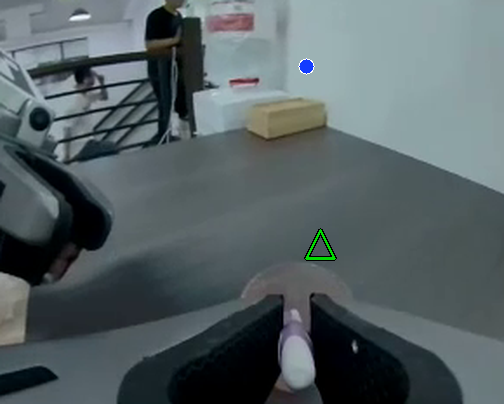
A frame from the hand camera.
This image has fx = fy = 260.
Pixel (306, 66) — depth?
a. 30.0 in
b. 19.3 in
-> a. 30.0 in
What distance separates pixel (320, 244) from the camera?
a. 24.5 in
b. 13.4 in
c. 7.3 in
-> b. 13.4 in
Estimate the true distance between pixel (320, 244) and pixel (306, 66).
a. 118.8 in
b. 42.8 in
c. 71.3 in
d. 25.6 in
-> d. 25.6 in
